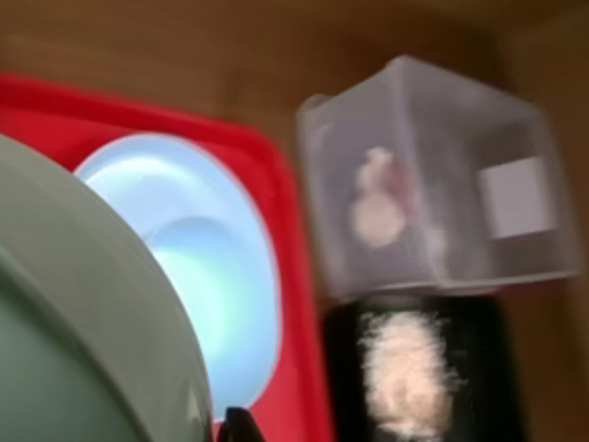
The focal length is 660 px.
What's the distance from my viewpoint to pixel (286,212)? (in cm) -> Pixel (286,212) sits about 52.1 cm away.
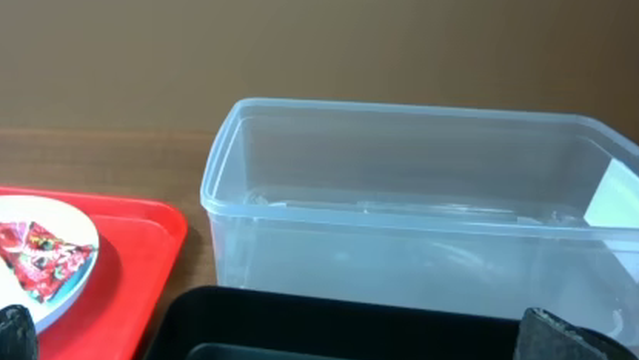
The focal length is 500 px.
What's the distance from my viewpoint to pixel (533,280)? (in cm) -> Pixel (533,280) sits about 31.7 cm away.
